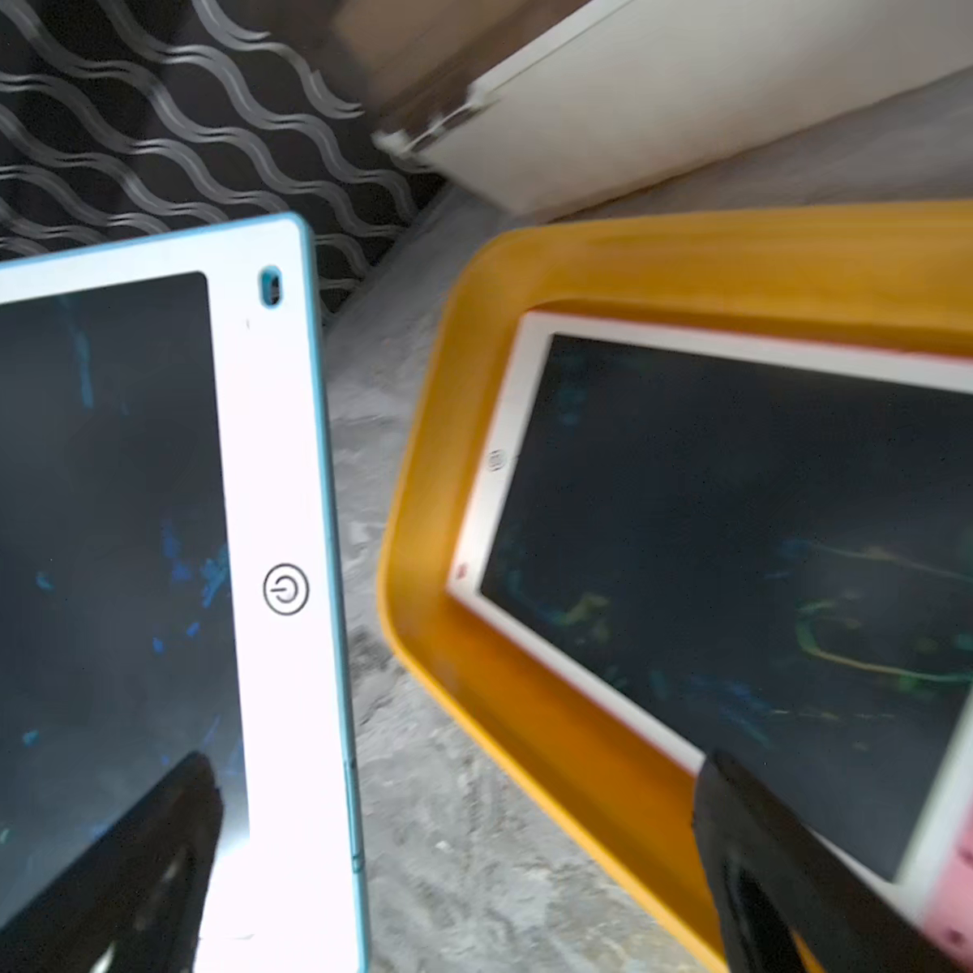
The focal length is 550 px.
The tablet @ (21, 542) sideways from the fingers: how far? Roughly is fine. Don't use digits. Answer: left five inches
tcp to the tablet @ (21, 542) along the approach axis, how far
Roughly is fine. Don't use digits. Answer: three inches
